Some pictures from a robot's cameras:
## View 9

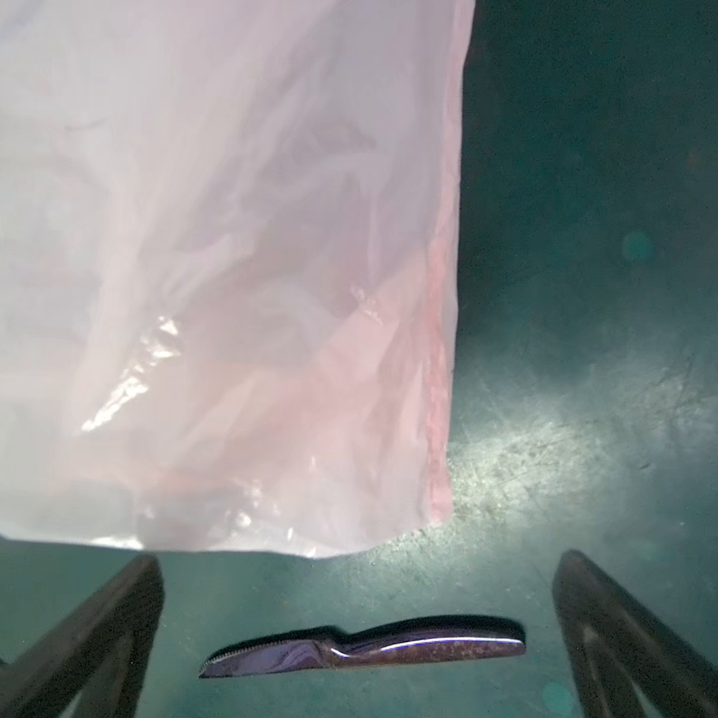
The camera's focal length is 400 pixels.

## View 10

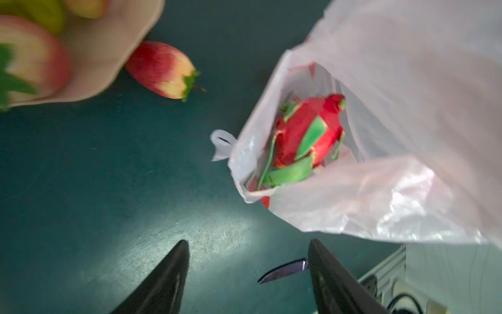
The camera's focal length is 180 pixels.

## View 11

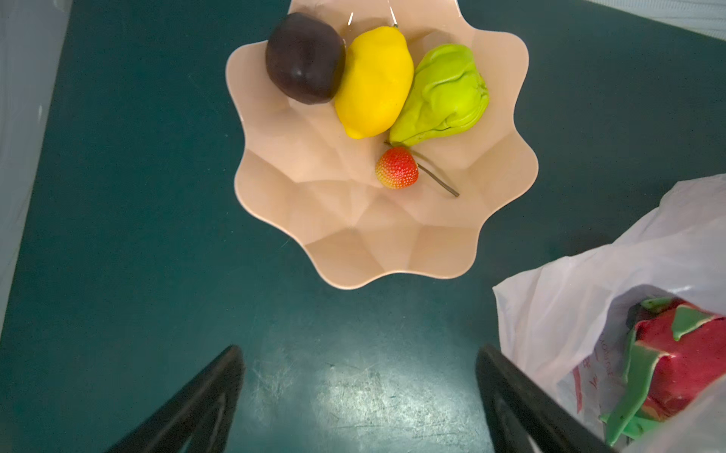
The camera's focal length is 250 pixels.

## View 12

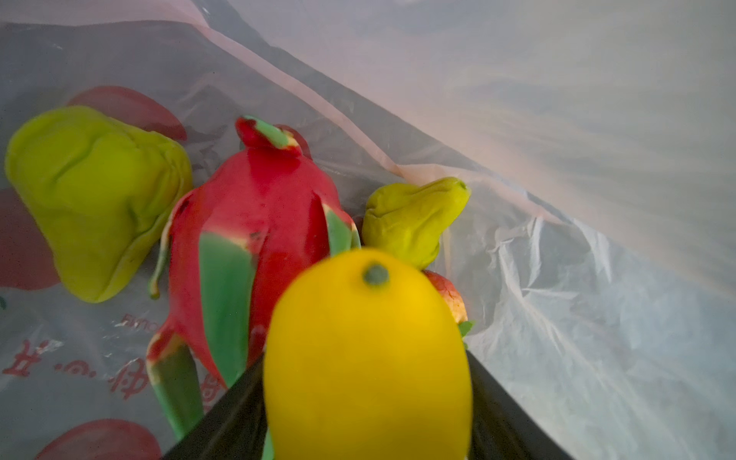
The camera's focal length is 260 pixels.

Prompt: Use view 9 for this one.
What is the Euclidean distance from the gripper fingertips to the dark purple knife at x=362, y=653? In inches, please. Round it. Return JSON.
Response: {"estimate_in": 7}

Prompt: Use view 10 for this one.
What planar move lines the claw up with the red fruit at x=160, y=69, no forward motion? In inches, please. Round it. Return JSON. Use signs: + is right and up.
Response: {"right_in": -4, "up_in": 3}

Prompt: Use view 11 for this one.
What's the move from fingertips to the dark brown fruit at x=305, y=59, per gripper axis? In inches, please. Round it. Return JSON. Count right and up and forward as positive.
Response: {"right_in": -1, "up_in": 4, "forward_in": 6}

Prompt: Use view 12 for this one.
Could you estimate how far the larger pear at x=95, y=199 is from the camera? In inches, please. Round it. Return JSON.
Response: {"estimate_in": 4}

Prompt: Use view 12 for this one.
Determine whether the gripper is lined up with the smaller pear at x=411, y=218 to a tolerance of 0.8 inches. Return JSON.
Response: {"estimate": false}

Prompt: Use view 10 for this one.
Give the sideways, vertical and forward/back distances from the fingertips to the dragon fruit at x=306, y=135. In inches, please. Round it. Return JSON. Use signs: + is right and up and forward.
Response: {"right_in": 3, "up_in": 0, "forward_in": 6}

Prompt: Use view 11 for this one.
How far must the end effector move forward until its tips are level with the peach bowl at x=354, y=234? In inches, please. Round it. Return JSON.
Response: {"estimate_in": 6}

